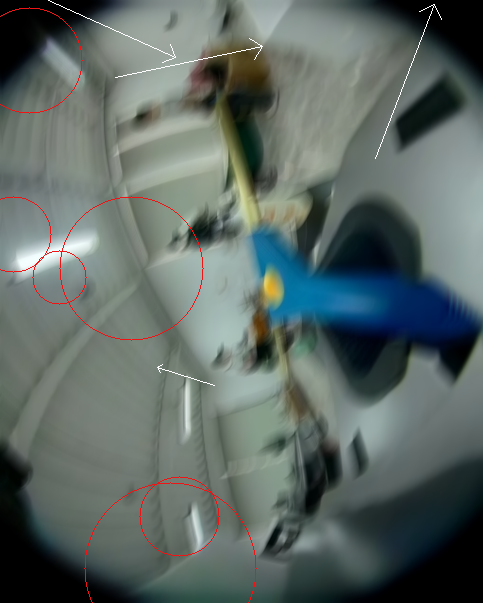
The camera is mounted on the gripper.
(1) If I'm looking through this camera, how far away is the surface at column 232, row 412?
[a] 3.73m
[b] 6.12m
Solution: a
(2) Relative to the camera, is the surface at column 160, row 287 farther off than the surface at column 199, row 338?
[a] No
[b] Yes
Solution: a
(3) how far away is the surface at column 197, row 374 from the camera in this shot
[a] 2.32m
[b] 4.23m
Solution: b
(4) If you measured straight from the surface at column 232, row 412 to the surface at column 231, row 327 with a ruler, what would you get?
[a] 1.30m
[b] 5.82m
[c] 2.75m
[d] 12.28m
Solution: c
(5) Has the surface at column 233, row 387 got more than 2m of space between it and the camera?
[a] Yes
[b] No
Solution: a
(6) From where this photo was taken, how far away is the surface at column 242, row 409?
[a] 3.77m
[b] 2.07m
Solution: a
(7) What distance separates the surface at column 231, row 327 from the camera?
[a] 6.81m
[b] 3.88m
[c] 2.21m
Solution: b
